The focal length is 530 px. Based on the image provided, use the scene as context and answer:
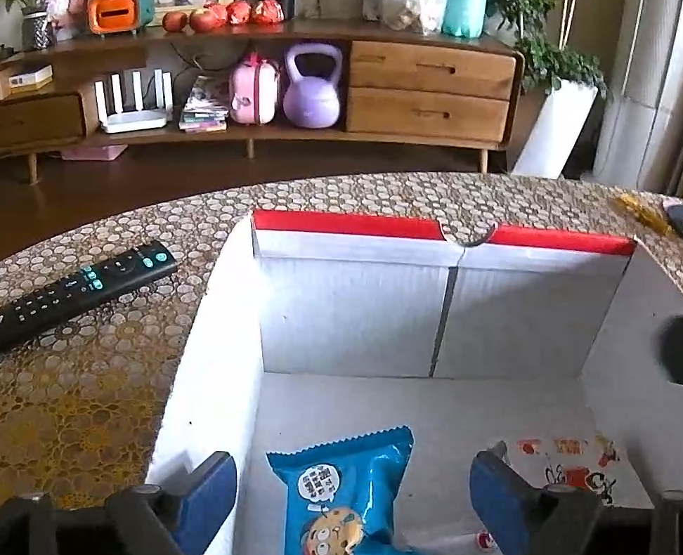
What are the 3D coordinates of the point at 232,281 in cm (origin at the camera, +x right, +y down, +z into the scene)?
(-4.6, 0.1, 21.9)

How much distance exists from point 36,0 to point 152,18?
1.513ft

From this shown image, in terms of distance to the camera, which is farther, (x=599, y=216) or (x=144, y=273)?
(x=599, y=216)

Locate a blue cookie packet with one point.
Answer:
(343, 535)

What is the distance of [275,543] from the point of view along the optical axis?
214mm

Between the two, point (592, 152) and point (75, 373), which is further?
point (592, 152)

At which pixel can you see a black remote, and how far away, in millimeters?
(73, 296), 335 millimeters

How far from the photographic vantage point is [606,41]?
1.498 metres

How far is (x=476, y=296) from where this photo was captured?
26.3cm

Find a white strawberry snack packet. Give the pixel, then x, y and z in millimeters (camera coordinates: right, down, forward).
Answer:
(571, 464), at (122, 97, 247)

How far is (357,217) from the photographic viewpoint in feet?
0.811

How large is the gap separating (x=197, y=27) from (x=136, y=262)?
1.296m

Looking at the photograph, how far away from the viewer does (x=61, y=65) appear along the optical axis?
1455mm

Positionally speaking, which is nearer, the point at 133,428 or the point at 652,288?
the point at 652,288

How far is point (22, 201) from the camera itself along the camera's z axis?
149.5 cm

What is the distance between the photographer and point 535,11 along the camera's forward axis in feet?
4.727

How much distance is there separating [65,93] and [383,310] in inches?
61.94

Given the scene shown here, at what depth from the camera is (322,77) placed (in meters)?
1.499

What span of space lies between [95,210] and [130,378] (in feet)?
4.345

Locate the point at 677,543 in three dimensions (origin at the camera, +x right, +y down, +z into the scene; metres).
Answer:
(0.053, 0.040, 0.062)
